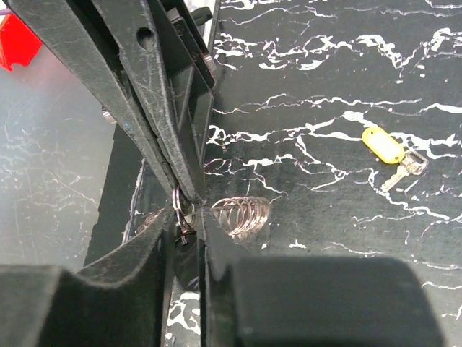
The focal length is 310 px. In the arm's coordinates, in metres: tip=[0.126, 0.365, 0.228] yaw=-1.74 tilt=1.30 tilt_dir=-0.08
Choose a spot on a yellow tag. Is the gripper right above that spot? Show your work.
Yellow tag: at (382, 144)
Going straight down, the gripper lands at: (255, 267)
Error right in the image ≈ 0.147 m
Error up in the image ≈ 0.116 m
Image right, in the arm's axes = (cos(yaw), sin(yaw)) = (cos(-1.74), sin(-1.74)) = (-0.168, -0.986)
Image up, in the arm's axes = (-sin(yaw), cos(yaw)) = (0.986, -0.168)
Move = error right × image right + error up × image up = 0.147 × (-0.168, -0.986) + 0.116 × (0.986, -0.168) = (0.090, -0.164) m
Target = tip + move = (0.126, 0.365) + (0.090, -0.164) = (0.216, 0.201) m
Length of the move = √(0.090² + (-0.164)²) = 0.187 m
Lined up (within 0.02 m)? 0.187 ≥ 0.02, so no
